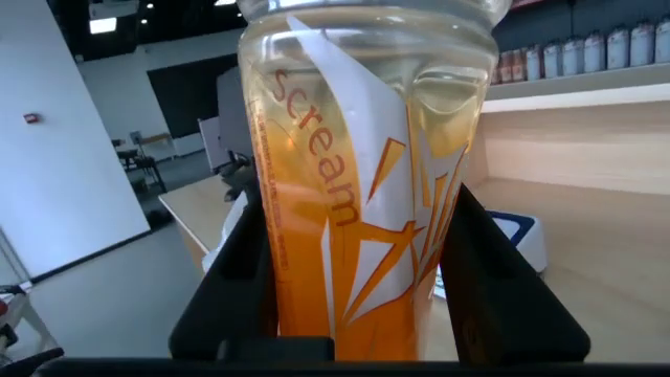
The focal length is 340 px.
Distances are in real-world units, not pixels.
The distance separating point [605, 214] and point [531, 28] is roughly 196 cm.
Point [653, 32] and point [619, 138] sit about 151 cm from each other.
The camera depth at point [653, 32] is 145 cm.
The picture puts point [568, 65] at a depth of 170 cm.
